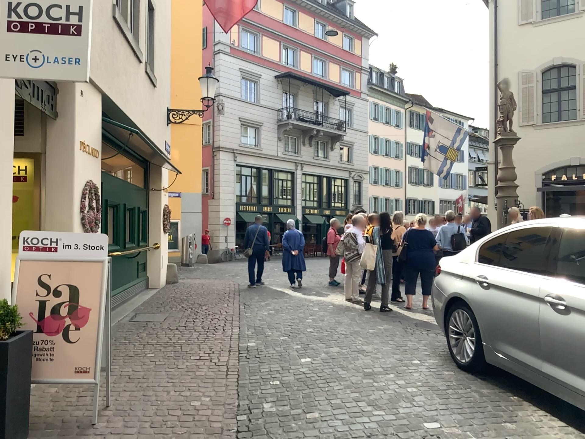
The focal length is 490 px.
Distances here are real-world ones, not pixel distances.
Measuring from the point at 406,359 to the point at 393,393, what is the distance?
102 cm

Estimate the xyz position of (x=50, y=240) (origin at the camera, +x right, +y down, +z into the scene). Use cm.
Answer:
(-180, 15, 369)

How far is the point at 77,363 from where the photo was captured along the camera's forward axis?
349 cm

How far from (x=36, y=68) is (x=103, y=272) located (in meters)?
1.49

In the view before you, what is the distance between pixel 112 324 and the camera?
3.81 meters

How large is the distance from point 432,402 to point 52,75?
3.66m

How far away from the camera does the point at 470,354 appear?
4453mm

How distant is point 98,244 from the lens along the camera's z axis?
3719mm

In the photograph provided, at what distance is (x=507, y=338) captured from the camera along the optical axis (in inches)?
152

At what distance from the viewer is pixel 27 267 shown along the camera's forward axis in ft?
11.7

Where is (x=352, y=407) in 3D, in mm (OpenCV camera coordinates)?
(491, 1430, 3725)

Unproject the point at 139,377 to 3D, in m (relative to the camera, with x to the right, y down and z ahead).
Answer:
(-1.33, 1.42, 4.39)

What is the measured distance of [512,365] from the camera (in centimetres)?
385

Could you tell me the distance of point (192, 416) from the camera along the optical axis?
12.0 feet

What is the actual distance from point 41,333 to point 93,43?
210 centimetres

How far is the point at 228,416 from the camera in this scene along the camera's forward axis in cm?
366
